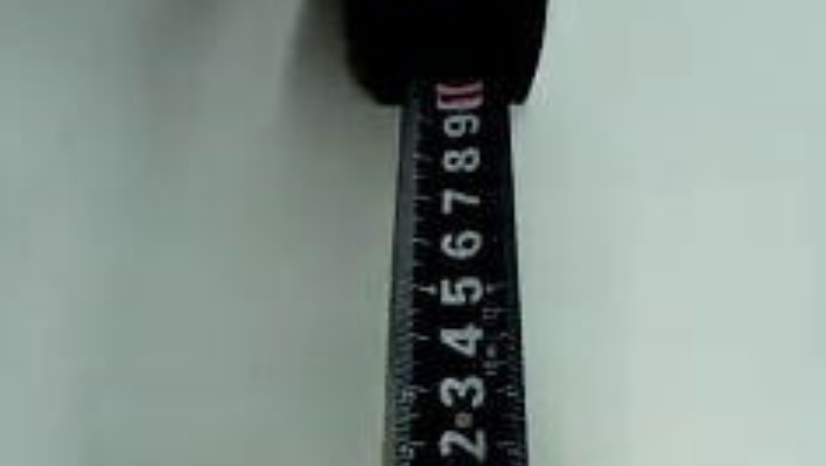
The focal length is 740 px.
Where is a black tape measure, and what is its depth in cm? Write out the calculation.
Pixel: (456, 306)
Endpoints: (393, 324), (519, 324)
Size in the image = 519 − 393 = 126 px
Real size ≈ 2.2 cm
Distance from the camera = focal length × real size / size in the image = 740 × 2.2 / 126 = 12.9 cm
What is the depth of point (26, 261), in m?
0.165
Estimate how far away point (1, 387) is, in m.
0.146
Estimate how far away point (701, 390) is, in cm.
13.2
